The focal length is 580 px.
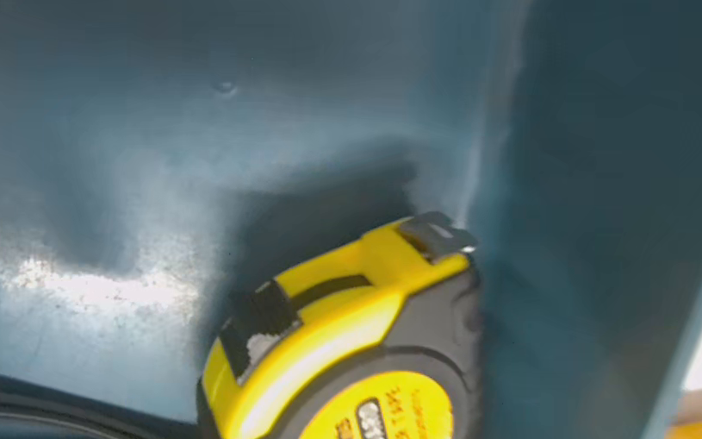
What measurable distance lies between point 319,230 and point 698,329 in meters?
0.086

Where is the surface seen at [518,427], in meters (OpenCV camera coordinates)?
(0.046, 0.054, 0.161)

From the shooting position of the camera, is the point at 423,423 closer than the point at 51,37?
No

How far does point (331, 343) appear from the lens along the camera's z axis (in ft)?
0.426

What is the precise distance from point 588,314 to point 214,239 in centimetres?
9.1

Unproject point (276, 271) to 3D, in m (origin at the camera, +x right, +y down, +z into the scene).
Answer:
(-0.019, 0.013, 0.151)

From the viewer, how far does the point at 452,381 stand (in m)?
0.145

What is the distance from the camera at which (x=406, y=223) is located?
147 mm

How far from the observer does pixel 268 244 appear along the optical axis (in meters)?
0.148

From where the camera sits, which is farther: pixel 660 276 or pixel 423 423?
pixel 423 423

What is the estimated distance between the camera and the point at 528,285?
154 millimetres

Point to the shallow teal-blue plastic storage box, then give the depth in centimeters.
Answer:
(630, 40), 12.2 centimeters

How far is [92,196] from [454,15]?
0.094m

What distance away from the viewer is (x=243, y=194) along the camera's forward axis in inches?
5.56

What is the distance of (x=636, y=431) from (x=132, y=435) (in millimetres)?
125

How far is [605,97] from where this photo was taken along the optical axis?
12.9cm

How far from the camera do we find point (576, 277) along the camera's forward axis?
141mm
